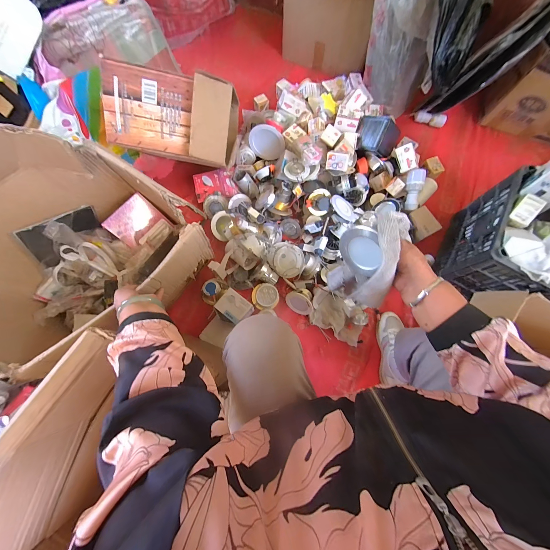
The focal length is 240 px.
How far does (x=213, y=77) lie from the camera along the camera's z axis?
0.658 m

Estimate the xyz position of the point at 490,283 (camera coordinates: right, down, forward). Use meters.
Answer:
(0.673, 0.027, 0.734)

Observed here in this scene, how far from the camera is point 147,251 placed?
72.4 cm

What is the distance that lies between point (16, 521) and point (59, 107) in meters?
1.104

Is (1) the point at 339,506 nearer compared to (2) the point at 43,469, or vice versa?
(1) the point at 339,506

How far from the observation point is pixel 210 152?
0.708 metres

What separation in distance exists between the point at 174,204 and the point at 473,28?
108.5 cm

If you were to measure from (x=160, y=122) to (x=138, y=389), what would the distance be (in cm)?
73.1

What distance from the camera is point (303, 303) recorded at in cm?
79.0

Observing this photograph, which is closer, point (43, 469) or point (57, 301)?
point (43, 469)

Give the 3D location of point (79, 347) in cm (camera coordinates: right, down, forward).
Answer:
(-31.4, 11.6, 37.7)

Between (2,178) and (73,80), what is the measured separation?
0.564m

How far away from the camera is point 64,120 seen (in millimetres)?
797

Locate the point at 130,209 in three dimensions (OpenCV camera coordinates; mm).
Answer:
(-449, -204, 730)

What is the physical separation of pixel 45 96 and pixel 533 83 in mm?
1870

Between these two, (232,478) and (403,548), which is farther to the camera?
(232,478)

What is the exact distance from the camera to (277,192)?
0.880 meters

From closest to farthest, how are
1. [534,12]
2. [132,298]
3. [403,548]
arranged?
[403,548] → [132,298] → [534,12]

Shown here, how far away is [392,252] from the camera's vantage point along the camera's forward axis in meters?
0.362

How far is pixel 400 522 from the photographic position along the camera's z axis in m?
0.141

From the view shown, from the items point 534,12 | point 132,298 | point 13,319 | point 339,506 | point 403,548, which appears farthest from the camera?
point 534,12

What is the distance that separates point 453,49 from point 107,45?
119.0 cm

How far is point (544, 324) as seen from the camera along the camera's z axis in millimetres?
629
